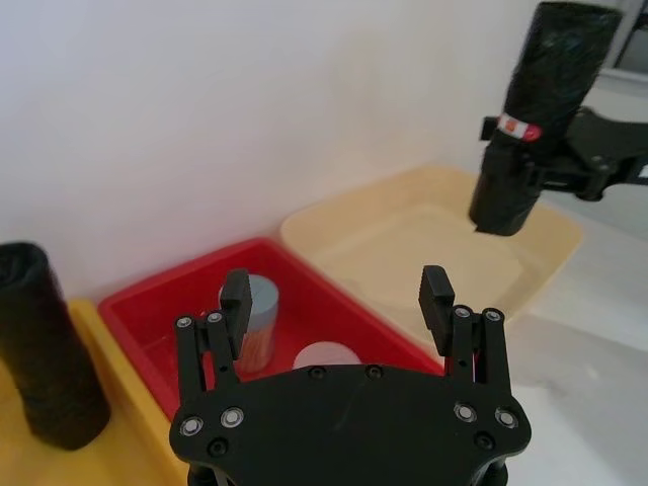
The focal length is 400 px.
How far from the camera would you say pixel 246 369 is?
1.220 feet

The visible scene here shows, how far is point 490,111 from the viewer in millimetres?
714

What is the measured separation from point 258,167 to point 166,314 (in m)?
0.171

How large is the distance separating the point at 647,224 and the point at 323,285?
766 mm

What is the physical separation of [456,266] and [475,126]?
0.904 feet

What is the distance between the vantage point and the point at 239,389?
0.369ft

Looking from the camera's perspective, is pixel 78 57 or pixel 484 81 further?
pixel 484 81

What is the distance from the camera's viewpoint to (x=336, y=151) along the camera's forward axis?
48.4 cm

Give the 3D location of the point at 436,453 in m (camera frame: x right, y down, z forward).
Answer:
(0.027, 0.050, 0.094)

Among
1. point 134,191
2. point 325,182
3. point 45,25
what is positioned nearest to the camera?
point 45,25

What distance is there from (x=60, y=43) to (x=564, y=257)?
1.977 feet

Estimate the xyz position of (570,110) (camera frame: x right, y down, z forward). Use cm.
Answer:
(15.0, -8.1, 24.0)

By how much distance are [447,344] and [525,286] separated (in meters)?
0.489

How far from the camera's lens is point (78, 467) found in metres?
0.288

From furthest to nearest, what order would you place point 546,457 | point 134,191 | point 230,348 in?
point 546,457, point 134,191, point 230,348

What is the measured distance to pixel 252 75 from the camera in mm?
353

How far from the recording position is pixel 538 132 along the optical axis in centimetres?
25.0

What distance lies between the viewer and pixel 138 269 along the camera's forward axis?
356mm

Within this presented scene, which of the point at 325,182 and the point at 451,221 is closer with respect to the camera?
the point at 325,182

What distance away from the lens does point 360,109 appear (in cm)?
47.9

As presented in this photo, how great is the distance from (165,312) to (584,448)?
1.388 ft

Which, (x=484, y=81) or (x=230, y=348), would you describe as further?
(x=484, y=81)

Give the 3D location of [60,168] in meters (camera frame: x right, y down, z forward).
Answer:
(-0.183, -0.052, 0.275)
